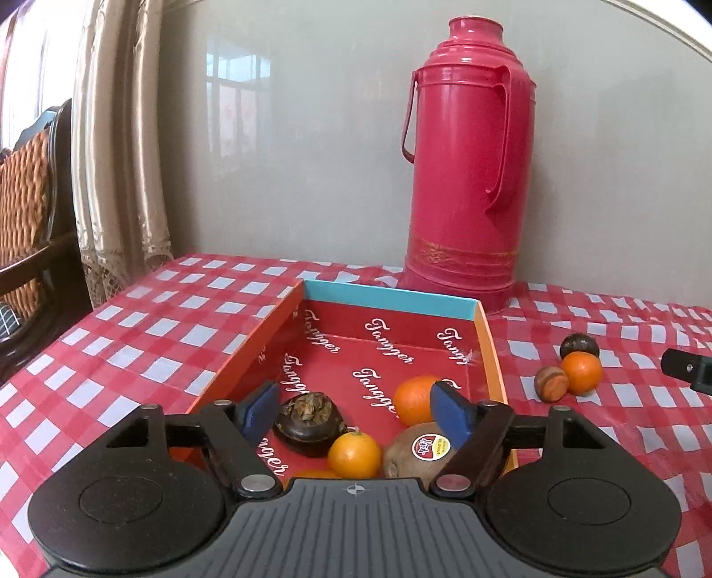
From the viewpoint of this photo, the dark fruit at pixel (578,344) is 0.265 meters away.
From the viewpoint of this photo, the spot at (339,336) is 0.329 meters away.
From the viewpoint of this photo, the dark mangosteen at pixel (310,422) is 0.196 meters away.
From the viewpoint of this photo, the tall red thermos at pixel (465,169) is 0.312 meters away.
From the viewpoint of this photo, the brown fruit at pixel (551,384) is 0.235 meters away.
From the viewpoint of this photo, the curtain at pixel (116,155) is 0.442 meters away.
